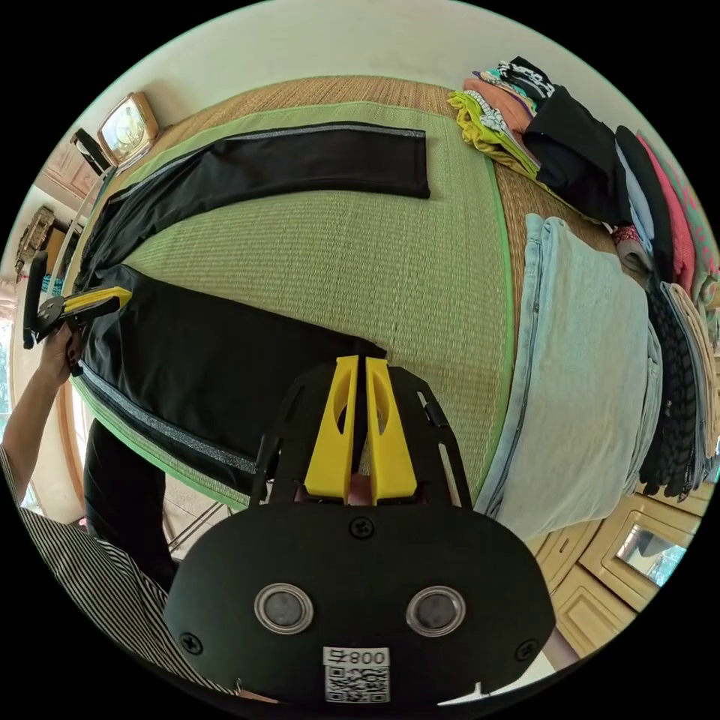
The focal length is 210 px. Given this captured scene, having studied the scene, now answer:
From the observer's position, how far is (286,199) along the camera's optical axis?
173 mm

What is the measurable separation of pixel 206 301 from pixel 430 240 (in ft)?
0.725

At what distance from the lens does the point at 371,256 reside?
0.167 m

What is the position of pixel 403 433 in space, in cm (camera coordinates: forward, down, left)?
(7.7, 2.5, -1.6)

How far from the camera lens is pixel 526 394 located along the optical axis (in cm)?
14.7

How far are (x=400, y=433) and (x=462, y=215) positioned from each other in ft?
0.723

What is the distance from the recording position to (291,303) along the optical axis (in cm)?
16.7

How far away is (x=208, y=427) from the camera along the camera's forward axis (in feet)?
0.513

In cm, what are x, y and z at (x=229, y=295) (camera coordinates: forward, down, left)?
(16.8, -6.6, 12.4)

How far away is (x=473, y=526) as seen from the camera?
42mm

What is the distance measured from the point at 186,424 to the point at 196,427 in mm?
14

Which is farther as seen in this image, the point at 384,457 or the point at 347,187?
the point at 347,187

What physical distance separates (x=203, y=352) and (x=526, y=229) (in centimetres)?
37.1

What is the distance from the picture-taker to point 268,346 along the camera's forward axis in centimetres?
16.1

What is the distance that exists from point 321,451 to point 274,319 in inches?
5.12

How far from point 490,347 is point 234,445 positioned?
0.239m

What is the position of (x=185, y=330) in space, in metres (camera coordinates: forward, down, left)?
(0.162, -0.035, 0.174)

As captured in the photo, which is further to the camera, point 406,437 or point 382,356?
point 382,356

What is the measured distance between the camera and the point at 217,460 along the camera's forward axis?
0.506ft

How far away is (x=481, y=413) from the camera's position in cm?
16.0
